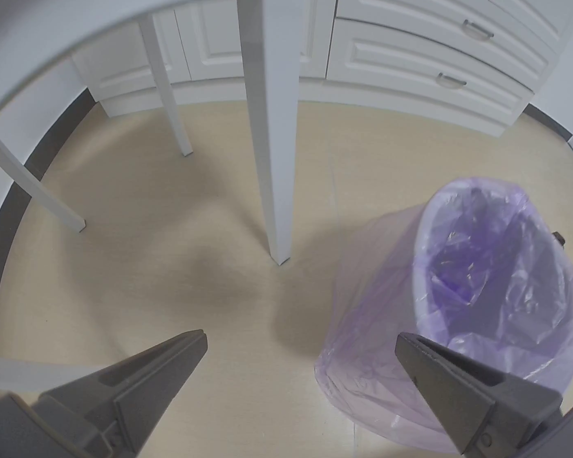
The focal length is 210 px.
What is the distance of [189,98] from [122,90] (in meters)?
0.240

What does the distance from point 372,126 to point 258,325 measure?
60.3 cm

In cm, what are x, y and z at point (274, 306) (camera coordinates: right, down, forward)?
(-2.1, 12.6, 33.3)

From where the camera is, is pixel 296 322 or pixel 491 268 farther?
pixel 296 322

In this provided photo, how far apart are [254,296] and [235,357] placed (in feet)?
0.341

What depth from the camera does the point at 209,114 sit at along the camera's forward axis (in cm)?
58.6

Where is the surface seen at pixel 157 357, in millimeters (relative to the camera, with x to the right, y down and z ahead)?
(-48, 47, 64)

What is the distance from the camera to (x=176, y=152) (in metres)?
0.507

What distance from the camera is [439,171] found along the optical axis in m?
0.489

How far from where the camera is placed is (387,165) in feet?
1.603

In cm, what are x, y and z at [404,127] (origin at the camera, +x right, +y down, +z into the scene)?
(37.1, -32.4, 57.5)

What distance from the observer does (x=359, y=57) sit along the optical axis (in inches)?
18.49

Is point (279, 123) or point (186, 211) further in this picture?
point (186, 211)

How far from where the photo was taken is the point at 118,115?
61.8 centimetres

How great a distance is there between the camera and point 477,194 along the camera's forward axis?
5.98 inches

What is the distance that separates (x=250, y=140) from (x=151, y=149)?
0.284m

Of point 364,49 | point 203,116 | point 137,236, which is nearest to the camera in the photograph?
point 137,236

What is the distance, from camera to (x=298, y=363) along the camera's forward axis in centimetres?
29.2

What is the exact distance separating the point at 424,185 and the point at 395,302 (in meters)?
0.456

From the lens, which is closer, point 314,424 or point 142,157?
point 314,424

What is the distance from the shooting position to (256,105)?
0.123 metres

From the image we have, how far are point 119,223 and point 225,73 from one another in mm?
494

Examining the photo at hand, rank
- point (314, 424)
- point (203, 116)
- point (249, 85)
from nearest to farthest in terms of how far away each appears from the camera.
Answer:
1. point (249, 85)
2. point (314, 424)
3. point (203, 116)
